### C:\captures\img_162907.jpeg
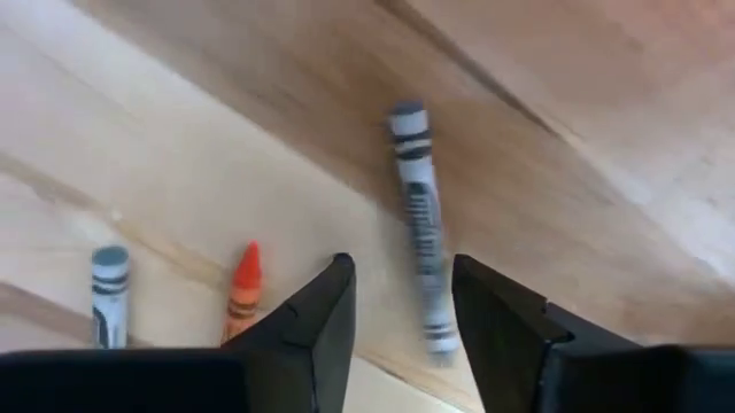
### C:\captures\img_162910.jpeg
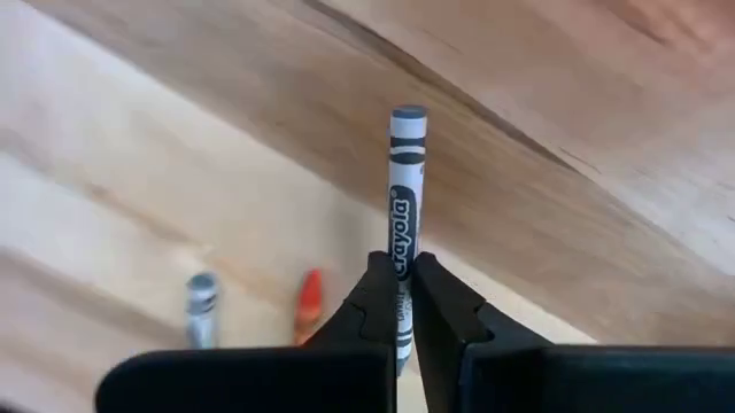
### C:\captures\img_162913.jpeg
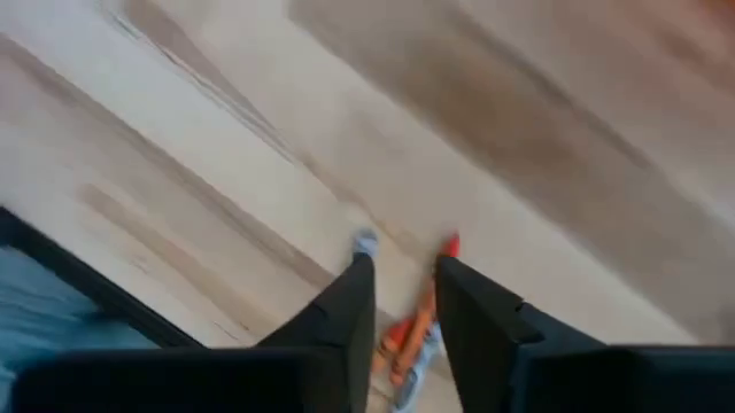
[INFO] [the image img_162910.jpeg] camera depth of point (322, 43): 9.8 centimeters
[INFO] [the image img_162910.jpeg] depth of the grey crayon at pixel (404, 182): 9.2 centimeters
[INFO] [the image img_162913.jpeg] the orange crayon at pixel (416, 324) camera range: 19.2 centimeters
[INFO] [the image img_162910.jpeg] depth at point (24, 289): 14.3 centimeters
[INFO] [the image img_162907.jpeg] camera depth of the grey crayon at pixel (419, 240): 10.9 centimeters
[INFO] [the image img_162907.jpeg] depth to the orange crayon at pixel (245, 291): 10.9 centimeters
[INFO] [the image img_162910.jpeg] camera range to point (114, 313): 14.5 centimeters
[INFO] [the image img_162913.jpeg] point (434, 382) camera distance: 20.7 centimeters
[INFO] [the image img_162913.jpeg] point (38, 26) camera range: 17.5 centimeters
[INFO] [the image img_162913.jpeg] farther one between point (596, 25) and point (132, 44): Point (132, 44)
